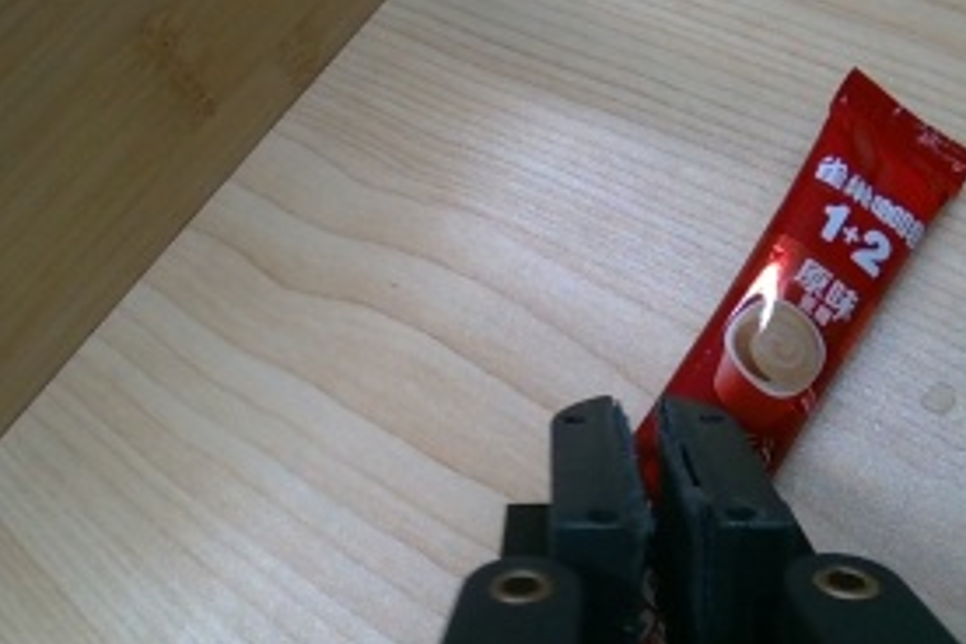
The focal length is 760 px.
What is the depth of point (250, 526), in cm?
13.7
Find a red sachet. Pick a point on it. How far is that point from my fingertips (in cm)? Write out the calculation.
Where the fingertips would meet: at (633, 450), depth ≈ 11.2 cm
Red sachet: at (887, 169), depth ≈ 12.2 cm
Ahead = object depth - fingertip depth = 12.2 - 11.2 = 1.0 cm
Right of the fingertips ≈ 4.2 cm
Down from the fingertips ≈ -4.5 cm
Distance = √(ahead² + right² + down²) = √(1.0² + 4.2² + (-4.5)²) = 6.2 cm
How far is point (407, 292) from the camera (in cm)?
14.9
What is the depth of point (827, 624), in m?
0.062
